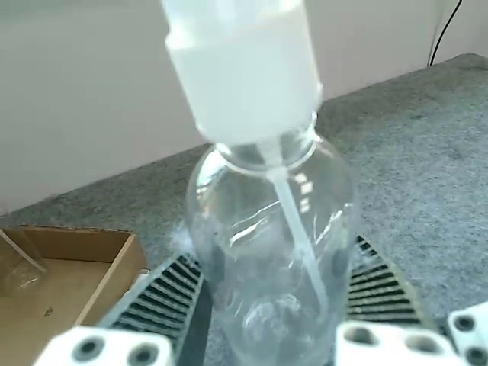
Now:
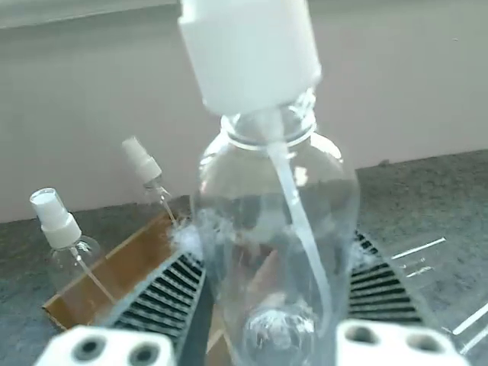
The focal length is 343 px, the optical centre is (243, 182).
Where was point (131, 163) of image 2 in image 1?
out of view
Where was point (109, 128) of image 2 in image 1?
out of view
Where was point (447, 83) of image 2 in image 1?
hidden
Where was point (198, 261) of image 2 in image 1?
moved
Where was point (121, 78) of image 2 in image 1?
out of view
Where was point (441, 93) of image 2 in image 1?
hidden
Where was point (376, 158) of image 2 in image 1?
hidden
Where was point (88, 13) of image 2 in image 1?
out of view
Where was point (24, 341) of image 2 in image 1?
out of view
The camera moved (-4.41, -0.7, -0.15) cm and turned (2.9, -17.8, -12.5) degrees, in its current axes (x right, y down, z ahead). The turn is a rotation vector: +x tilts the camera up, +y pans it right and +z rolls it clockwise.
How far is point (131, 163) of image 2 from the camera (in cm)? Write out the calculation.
Same point in image 1: out of view, so can't triangulate
Depth by eye ≈ 31.1 cm
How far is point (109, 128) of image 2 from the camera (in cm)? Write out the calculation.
Same point in image 1: out of view, so can't triangulate
Depth by eye ≈ 43.8 cm
